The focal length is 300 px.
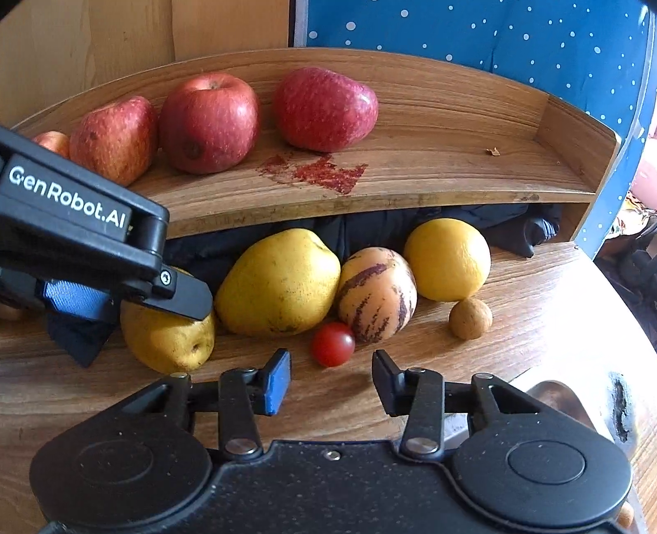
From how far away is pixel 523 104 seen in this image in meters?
0.248

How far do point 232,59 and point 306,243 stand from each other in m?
0.151

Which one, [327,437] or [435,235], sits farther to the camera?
[435,235]

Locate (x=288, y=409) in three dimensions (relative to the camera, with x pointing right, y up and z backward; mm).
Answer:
(-21, -73, -146)

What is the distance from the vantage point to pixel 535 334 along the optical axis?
182mm

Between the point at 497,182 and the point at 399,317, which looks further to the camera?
the point at 497,182

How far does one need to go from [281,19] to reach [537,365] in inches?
12.00

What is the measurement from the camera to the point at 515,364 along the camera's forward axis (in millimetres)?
166

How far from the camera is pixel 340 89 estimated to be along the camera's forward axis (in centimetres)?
16.3

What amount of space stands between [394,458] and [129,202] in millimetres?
86

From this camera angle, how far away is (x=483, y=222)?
235mm

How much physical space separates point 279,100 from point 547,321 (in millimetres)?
247

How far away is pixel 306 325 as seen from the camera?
15.6cm

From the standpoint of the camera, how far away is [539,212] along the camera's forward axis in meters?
0.233

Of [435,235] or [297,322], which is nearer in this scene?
[297,322]

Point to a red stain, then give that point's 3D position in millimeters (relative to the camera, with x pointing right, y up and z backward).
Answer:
(316, 170), at (-8, 60, -183)

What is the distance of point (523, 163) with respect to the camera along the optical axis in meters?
0.229

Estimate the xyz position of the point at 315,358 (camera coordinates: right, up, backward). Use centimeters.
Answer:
(-0.7, -5.1, -16.6)
